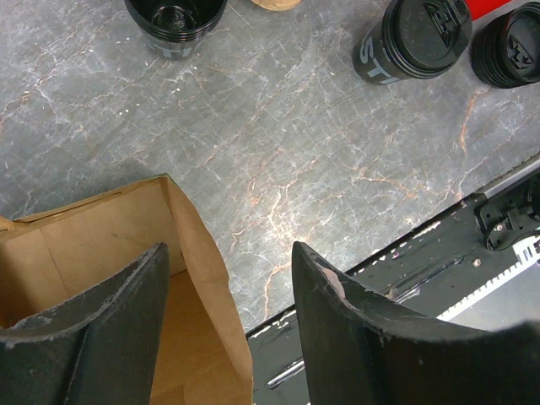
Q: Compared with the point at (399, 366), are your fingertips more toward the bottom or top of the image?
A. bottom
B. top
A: B
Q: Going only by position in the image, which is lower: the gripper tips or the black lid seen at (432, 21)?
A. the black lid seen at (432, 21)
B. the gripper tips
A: B
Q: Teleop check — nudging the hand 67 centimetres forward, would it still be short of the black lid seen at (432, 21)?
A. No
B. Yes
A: A
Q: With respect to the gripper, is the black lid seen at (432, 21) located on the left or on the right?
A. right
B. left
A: A
